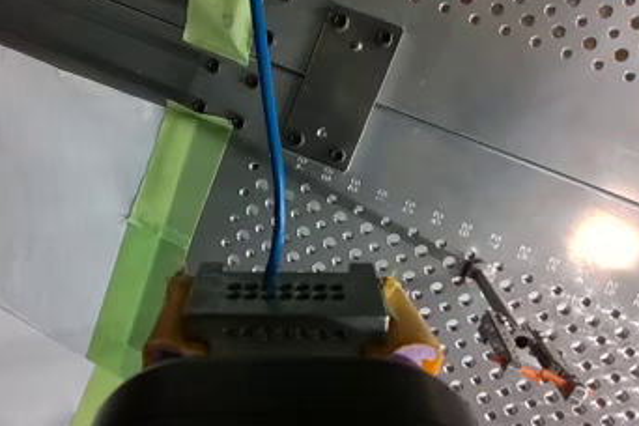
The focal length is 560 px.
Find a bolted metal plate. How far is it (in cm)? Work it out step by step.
Position in the image: (340, 90)
Endpoints: (308, 158), (365, 16)
Size in pixels = sqrt((365 - 308)^2 + (158 - 16)^2) = 153 px
Actual size: about 9.9 cm
Depth = focal length * actual size / size in pixels = 560 * 9.9 / 153 = 36.2 cm
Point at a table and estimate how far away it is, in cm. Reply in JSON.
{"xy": [533, 70], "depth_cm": 35.7}
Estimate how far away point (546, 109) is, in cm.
35.9
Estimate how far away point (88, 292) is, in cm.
44.0
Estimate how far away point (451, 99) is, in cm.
36.9
